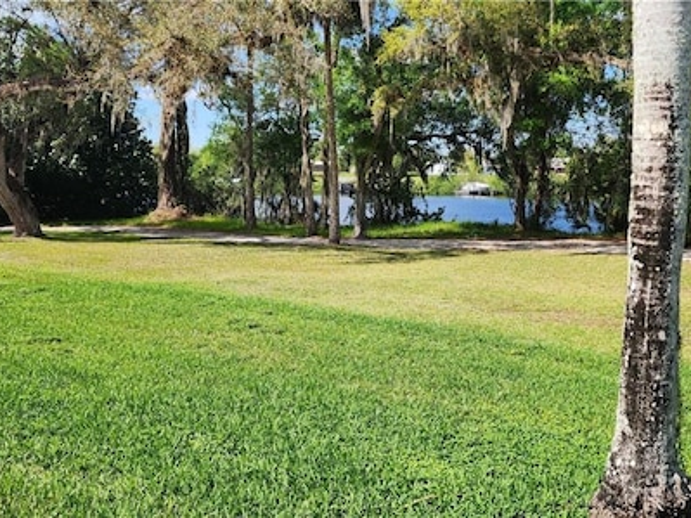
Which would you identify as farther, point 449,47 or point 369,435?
point 449,47

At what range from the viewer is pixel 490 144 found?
23.8 m

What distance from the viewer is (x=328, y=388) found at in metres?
4.86

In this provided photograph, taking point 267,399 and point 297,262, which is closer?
point 267,399

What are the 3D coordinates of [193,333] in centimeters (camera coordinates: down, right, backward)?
(64, -130, -666)

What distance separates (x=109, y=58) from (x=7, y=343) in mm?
12629

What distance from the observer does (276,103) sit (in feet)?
77.6

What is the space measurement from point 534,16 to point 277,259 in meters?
8.03

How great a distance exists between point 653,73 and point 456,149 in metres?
22.1

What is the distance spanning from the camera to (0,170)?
62.9 ft

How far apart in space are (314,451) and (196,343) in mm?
2753

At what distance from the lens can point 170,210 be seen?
26.5m

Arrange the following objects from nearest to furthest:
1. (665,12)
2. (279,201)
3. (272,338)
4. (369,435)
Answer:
(665,12) → (369,435) → (272,338) → (279,201)

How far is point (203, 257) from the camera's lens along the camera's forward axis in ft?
48.7

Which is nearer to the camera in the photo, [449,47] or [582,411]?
[582,411]

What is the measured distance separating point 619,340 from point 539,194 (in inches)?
631

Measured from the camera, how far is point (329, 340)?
6.47 meters

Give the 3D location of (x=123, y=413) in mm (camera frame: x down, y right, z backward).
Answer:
(837, -1201, -4231)

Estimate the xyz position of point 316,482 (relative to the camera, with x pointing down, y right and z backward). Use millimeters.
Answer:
(960, -125, -3316)

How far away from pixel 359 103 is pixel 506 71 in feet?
13.0

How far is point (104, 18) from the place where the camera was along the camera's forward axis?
56.5ft

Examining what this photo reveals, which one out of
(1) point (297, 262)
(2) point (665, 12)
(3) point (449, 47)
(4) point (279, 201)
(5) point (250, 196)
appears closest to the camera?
(2) point (665, 12)

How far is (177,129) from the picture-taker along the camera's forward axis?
90.1 ft
